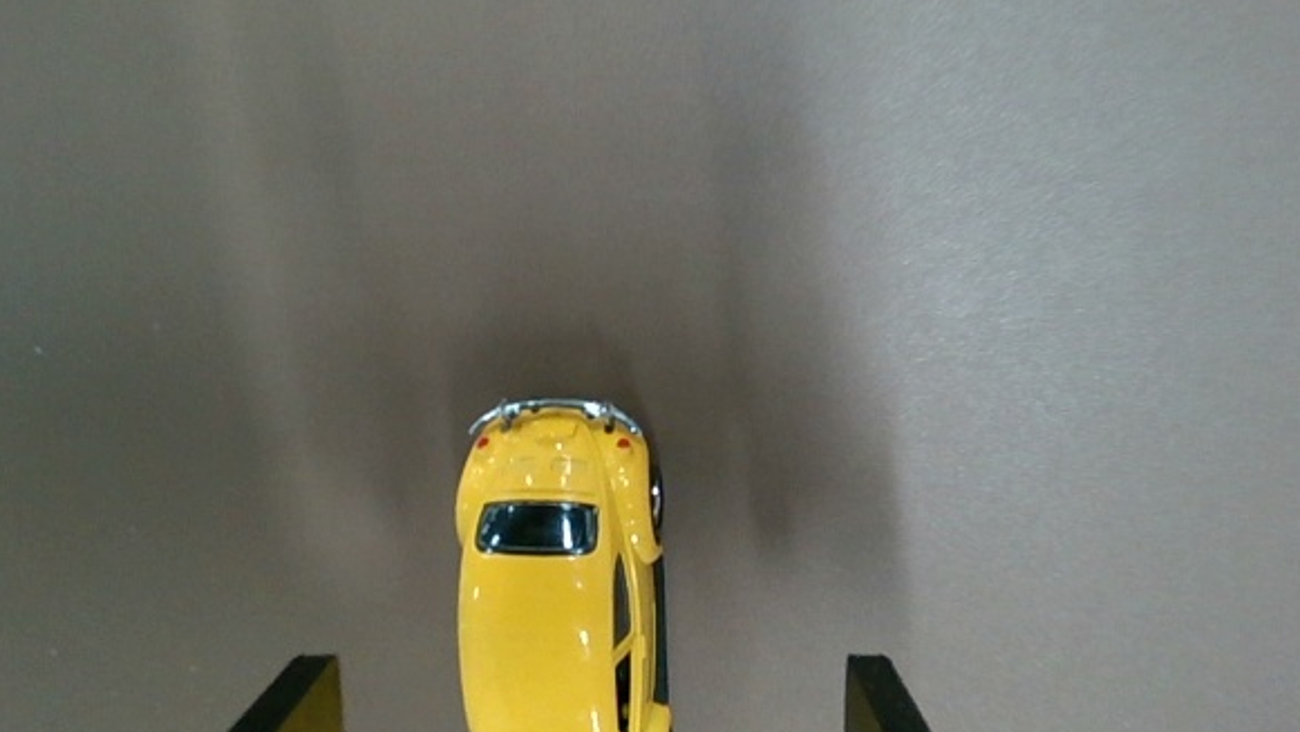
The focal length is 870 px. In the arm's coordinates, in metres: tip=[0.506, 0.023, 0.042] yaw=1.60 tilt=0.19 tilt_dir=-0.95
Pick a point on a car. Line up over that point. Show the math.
Car: pixel (558, 630)
Spot straight below the gripper: (613, 626)
Gap right in the image ≈ -0.011 m
Gap up in the image ≈ -0.001 m
Image right, in the arm's axes = (cos(yaw), sin(yaw)) = (cos(1.60), sin(1.60)) = (-0.029, 1.000)
Image up, in the arm's axes = (-sin(yaw), cos(yaw)) = (-1.000, -0.029)
Move = gap right × image right + gap up × image up = -0.011 × (-0.029, 1.000) + (-0.001) × (-1.000, -0.029) = (0.001, -0.011) m
Target = tip + move = (0.506, 0.023) + (0.001, -0.011) = (0.507, 0.012) m
Distance to move = √(0.001² + (-0.011)²) = 0.011 m
Lined up already (within 0.02 m)? 0.011 < 0.02, so yes
